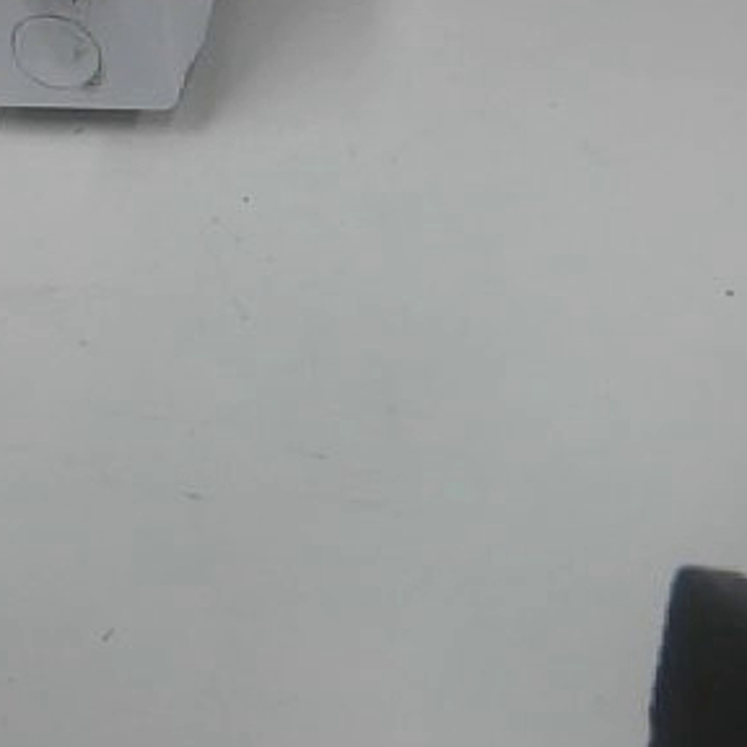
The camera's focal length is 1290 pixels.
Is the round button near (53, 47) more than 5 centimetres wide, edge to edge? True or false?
False
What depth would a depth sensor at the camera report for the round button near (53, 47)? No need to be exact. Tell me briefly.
Depth: 52 centimetres.
